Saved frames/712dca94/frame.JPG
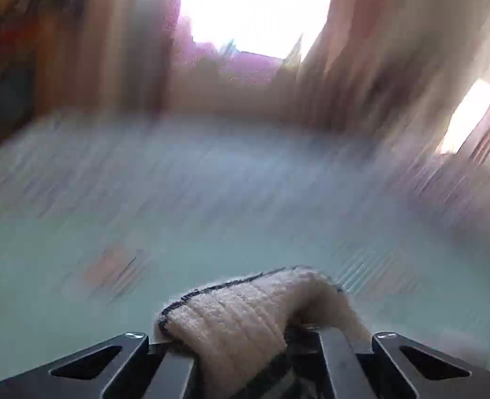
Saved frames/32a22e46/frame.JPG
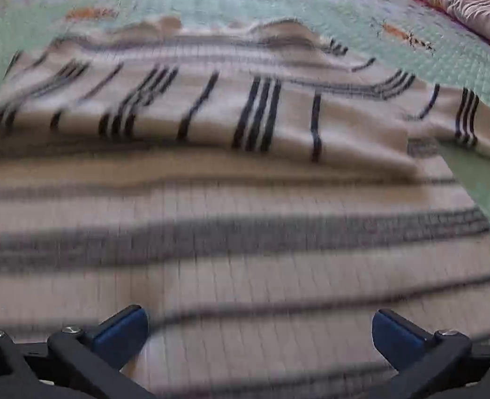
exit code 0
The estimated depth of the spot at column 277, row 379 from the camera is 0.4 feet.
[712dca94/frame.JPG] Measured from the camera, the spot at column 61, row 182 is 2.9 feet away.
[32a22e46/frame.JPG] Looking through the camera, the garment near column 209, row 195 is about 0.7 feet away.
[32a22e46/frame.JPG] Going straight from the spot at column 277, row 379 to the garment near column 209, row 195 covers 0.4 feet.
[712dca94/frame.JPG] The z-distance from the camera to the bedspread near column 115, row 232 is 2.4 feet.
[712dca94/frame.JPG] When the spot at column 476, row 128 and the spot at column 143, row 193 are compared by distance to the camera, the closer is the spot at column 143, row 193.
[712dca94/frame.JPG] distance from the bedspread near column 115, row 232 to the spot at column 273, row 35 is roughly 6.2 feet
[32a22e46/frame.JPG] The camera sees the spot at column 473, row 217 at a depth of 0.7 feet.
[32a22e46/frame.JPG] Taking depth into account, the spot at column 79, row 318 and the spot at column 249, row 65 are 1.0 feet apart.
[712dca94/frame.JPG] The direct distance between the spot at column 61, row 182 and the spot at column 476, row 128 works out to 6.6 feet.
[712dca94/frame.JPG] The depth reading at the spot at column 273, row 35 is 7.0 feet.
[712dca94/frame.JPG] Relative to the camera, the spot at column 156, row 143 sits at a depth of 4.2 feet.
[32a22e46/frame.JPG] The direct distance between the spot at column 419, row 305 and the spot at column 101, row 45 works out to 1.3 feet.
